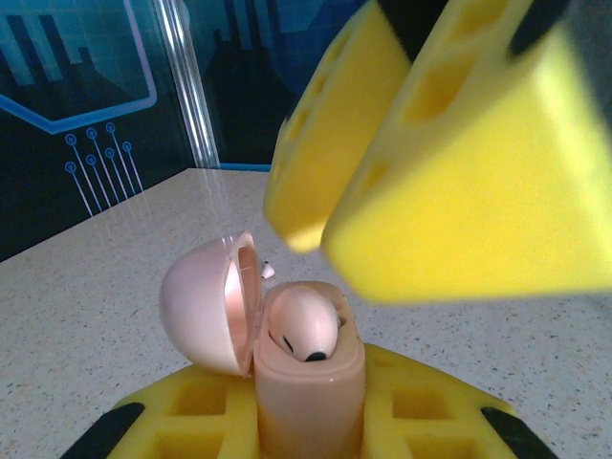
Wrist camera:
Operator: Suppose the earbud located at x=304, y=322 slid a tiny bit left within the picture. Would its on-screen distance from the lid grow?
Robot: No.
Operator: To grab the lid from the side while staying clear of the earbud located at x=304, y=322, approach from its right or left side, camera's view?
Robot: Left.
